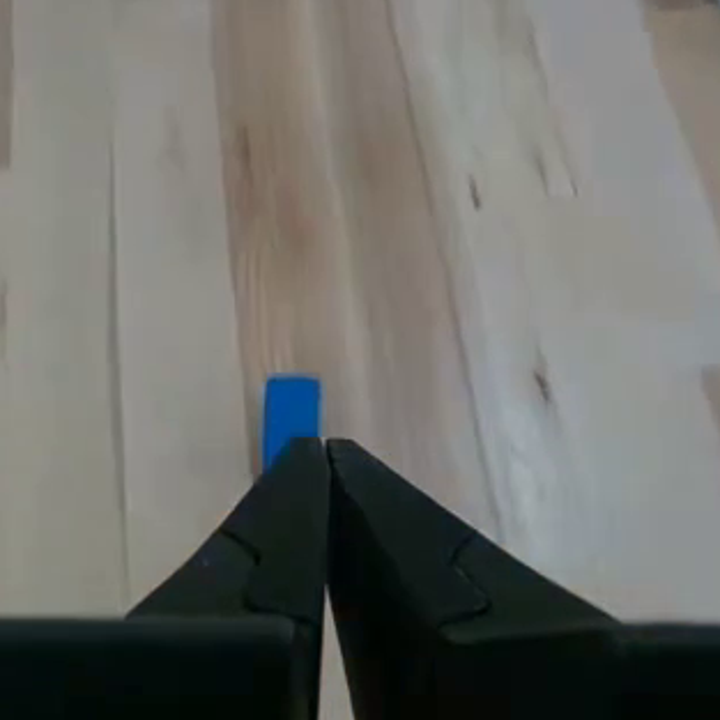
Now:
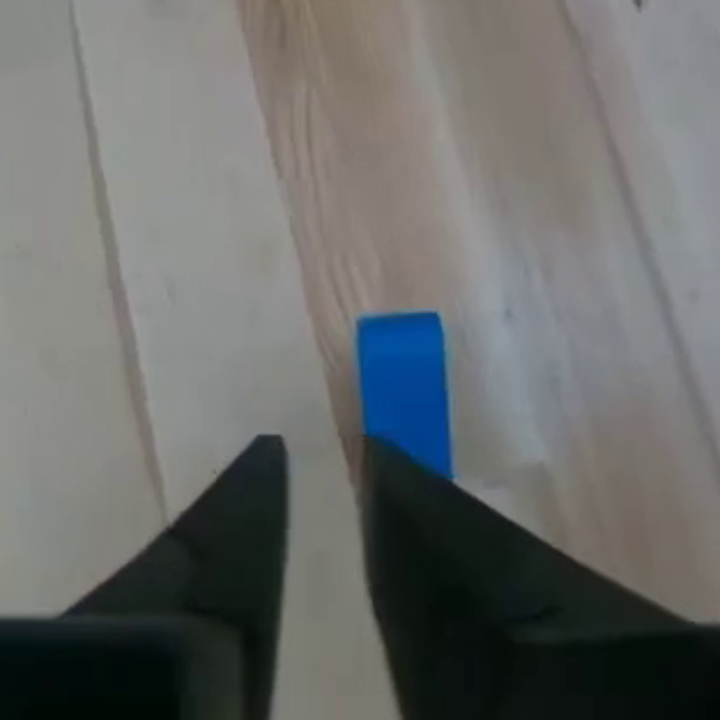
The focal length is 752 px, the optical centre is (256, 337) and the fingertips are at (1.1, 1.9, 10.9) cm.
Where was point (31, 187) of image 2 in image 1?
[64, 267]
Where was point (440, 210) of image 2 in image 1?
[334, 319]
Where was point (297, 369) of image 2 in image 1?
[227, 408]
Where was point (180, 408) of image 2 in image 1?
[145, 425]
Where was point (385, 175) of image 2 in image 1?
[302, 293]
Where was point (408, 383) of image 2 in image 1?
[293, 419]
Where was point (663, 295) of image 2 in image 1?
[470, 392]
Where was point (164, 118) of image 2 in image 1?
[163, 236]
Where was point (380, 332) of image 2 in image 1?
[281, 388]
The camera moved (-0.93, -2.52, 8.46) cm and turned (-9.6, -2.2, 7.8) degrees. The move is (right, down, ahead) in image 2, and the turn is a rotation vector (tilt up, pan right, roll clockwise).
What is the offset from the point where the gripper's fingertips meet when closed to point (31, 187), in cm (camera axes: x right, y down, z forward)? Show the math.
Same point in image 1: (64, 267)
Lens distortion: small
With the camera's turn undone = (64, 267) rotated by (9.6, 2.2, -7.8) degrees = (73, 164)
Shift in x = 73 - 31 = 42 px
Pixels from centre = 73 - 256 = -183 px
Depth = (focal length × move right - pixels from centre × move ahead) / shift = (752 × (-0.93) - (-183) × 8.46) / 42 = (-699.36 - (-1548.18)) / 42 = 848.82 / 42 = 20.2 cm
Right of the camera = (x - centre x) × depth / focal length = (31 - 256) × 20.2 / 752 = -6.0 cm
Down from the camera = (y - centre y) × depth / focal length = (187 - 337) × 20.2 / 752 = -4.0 cm
Offset = (right, down, depth) - fingertips = (-6.0, -4.0, 20.2) - (1.1, 1.9, 10.9) = (-7.1, -5.9, 9.3) cm
Would closing now pinch that exact spot? no
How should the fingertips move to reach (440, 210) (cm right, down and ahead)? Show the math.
Same point in image 1: (334, 319)
Lens distortion: small
With the camera's turn undone = (334, 319) rotated by (9.6, 2.2, -7.8) degrees = (353, 178)
Shift in x = 353 - 440 = -87 px
Pixels from centre = 353 - 256 = 97 px
Depth = (focal length × move right - pixels from centre × move ahead) / shift = (752 × (-0.93) - 97 × 8.46) / (-87) = (-699.36 - 820.62) / (-87) = -1519.98 / (-87) = 17.5 cm
Right of the camera = (x - centre x) × depth / focal length = (440 - 256) × 17.5 / 752 = 4.3 cm
Down from the camera = (y - centre y) × depth / focal length = (210 - 337) × 17.5 / 752 = -3.0 cm
Offset = (right, down, depth) - fingertips = (4.3, -3.0, 17.5) - (1.1, 1.9, 10.9) = (3.2, -4.9, 6.6) cm
Would closing now pinch that exact spot? no
